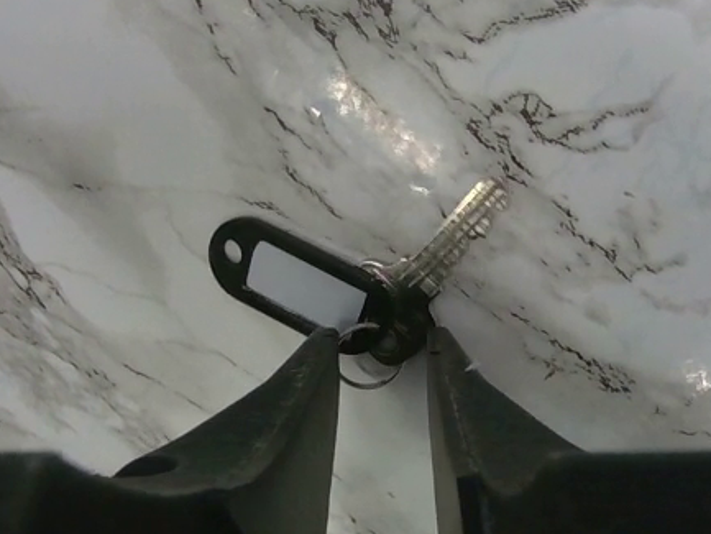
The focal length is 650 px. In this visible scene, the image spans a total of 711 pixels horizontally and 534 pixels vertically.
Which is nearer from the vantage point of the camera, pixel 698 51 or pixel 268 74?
pixel 698 51

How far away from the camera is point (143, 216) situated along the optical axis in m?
0.17

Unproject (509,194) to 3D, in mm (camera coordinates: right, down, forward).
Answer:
(33, -15, 134)

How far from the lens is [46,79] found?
0.17m

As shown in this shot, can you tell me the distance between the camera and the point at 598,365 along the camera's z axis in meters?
0.14

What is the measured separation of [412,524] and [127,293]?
0.326 feet

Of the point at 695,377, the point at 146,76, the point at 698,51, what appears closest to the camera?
the point at 698,51

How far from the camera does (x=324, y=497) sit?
0.384 ft

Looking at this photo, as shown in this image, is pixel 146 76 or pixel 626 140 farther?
pixel 146 76

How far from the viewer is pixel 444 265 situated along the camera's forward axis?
14.4 cm

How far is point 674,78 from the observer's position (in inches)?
4.55

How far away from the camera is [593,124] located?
0.405ft

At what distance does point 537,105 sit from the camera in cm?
12.6

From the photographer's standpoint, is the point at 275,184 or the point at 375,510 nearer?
the point at 275,184

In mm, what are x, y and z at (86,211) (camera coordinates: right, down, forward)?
(-70, -15, 175)

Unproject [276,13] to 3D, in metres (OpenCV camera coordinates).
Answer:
(-0.017, -0.054, 0.139)

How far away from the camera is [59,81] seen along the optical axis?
164mm

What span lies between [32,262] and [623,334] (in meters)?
0.16

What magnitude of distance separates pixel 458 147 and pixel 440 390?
55 millimetres

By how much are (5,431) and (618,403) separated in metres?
0.19

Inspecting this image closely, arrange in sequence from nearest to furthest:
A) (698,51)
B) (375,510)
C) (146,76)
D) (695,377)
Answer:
(698,51) < (695,377) < (146,76) < (375,510)

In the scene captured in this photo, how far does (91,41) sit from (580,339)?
0.13 m

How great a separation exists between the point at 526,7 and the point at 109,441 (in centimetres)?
17.0
